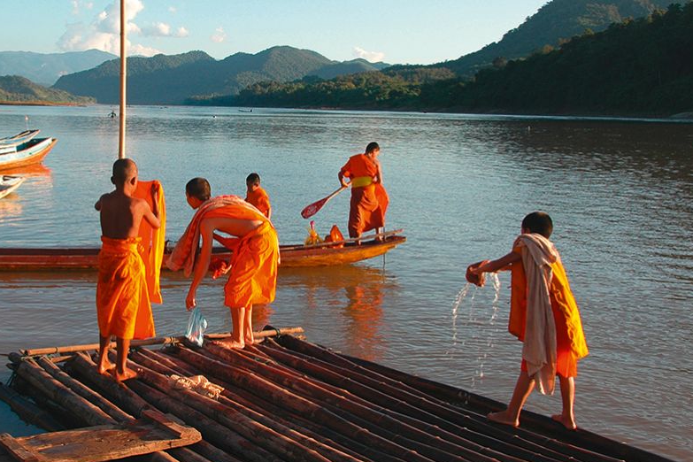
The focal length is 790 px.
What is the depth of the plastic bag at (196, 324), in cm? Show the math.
Opposite edges: (200, 309), (191, 342)
True size ≈ 28.7 cm
Size in the image = sqrt((200 - 191)^2 + (342 - 309)^2) = 34 px
Distance from the camera = focal length * true size / size in the image = 790 * 28.7 / 34 = 666.9 cm
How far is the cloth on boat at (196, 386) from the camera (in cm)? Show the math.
Opposite edges: (169, 376), (223, 391)
True size ≈ 38.8 cm
Size in the image = sqrt((223 - 169)^2 + (391 - 376)^2) = 56 px
Distance from the camera = focal length * true size / size in the image = 790 * 38.8 / 56 = 547.4 cm
